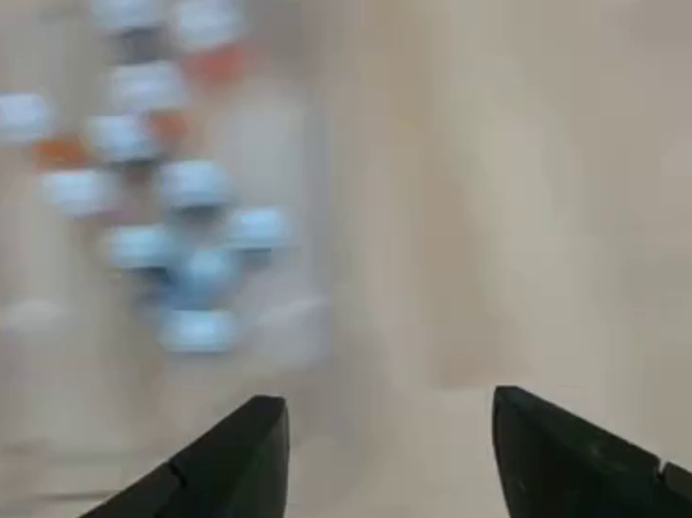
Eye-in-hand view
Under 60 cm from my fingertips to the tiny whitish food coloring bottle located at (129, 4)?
yes
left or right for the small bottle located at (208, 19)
left
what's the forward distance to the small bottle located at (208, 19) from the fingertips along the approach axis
approx. 23.9 cm
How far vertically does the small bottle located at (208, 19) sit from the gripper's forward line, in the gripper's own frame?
up by 8.6 cm
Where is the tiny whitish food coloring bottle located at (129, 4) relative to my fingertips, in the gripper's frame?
left by 11.5 cm / up by 9.3 cm / forward by 23.9 cm
